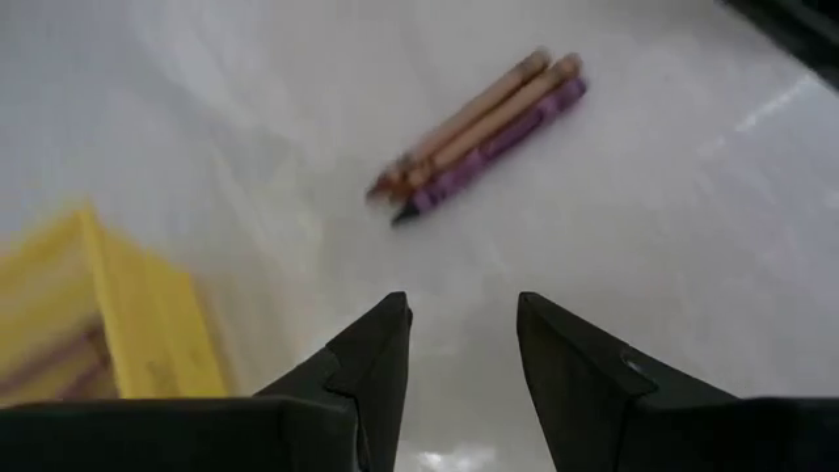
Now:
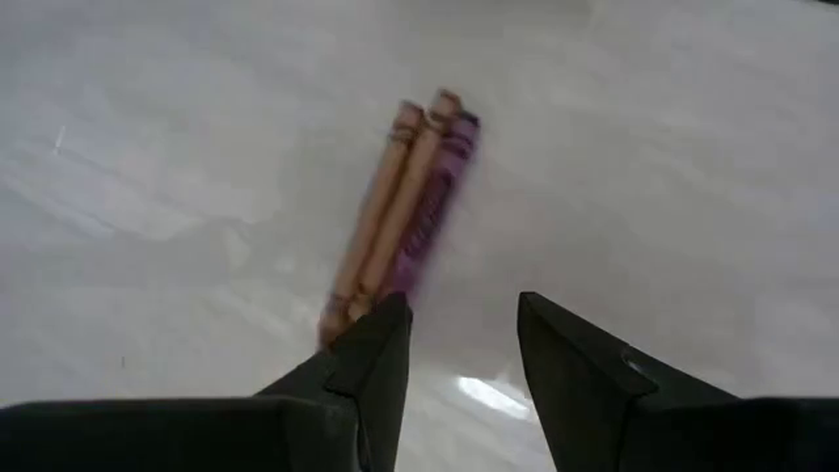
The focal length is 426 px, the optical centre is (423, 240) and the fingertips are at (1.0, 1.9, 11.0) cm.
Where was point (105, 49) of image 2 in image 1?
out of view
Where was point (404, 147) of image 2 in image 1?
[519, 81]
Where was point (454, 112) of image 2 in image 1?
[572, 73]
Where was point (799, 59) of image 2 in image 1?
out of view
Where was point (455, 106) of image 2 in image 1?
[574, 70]
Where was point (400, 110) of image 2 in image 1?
[533, 53]
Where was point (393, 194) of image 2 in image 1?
[495, 109]
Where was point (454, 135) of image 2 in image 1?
[562, 89]
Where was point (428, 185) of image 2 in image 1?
[525, 113]
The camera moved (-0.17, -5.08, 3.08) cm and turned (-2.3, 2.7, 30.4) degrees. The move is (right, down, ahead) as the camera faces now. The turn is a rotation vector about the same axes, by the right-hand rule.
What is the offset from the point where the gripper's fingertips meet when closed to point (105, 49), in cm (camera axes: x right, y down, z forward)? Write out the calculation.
Same point in image 1: out of view, so can't triangulate
Depth ≈ 19.2 cm
Right of the camera ≈ -14.6 cm
Down from the camera ≈ -8.8 cm
From the fingertips = (right, down, depth) - fingertips = (-14.6, -8.8, 19.2) - (1.0, 1.9, 11.0) = (-15.6, -10.7, 8.2) cm
Between the fingers? no
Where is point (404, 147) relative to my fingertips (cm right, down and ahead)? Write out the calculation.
Same point in image 1: (519, 81)
Lens distortion: small
Without the rotation = (519, 81) rotated by (2.3, -2.7, -30.4) degrees = (402, 41)
Parallax in y = 41 - 147 = -106 px
Pixels from centre = 41 - 240 = -199 px
Depth = (focal length × move down - pixels from centre × move ahead) / parallax = (426 × (-5.08) - (-199) × 3.08) / (-106) = (-2164.08 - (-612.92)) / (-106) = -1551.16 / (-106) = 14.6 cm
Right of the camera = (x - centre x) × depth / focal length = (404 - 423) × 14.6 / 426 = -0.7 cm
Down from the camera = (y - centre y) × depth / focal length = (147 - 240) × 14.6 / 426 = -3.2 cm
From the fingertips = (right, down, depth) - fingertips = (-0.7, -3.2, 14.6) - (1.0, 1.9, 11.0) = (-1.7, -5.1, 3.6) cm
Between the fingers? no
